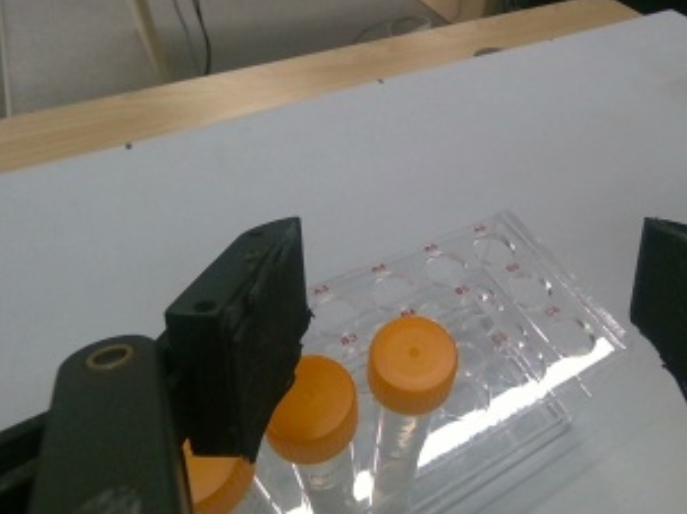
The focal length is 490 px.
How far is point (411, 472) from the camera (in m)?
0.152
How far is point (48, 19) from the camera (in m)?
1.831
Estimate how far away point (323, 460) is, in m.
0.105
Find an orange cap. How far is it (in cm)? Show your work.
Pixel: (413, 361)
Edge pixels: (412, 318), (412, 413)
Size in pixels = 413 - 318 = 95 px
Physical size ≈ 2.2 cm
Depth = focal length * physical size / size in pixels = 490 * 2.2 / 95 = 11.3 cm
